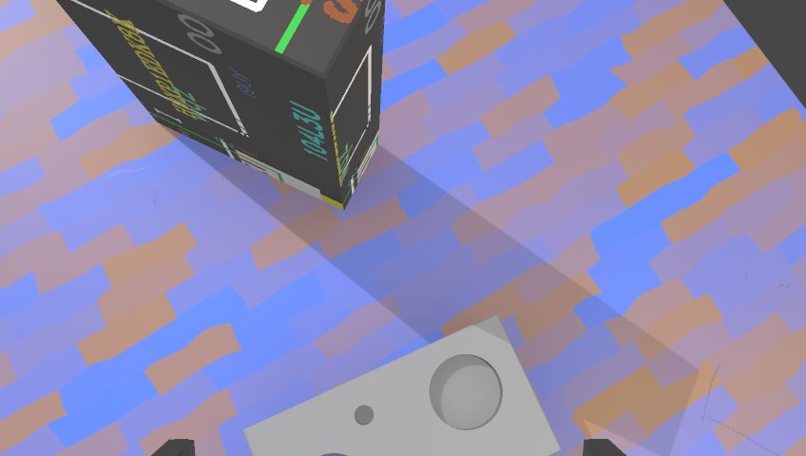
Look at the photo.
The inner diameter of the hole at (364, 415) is 0.6cm.
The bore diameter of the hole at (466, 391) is 2.3cm.
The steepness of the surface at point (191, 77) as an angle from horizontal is 90 deg.
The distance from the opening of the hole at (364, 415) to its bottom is 0.5cm.
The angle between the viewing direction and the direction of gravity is 13 deg.
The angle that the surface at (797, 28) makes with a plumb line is 0 deg.
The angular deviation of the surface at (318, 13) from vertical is 90 deg.
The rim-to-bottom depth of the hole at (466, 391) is 0.4cm.
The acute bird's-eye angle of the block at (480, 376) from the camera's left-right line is 24 deg.
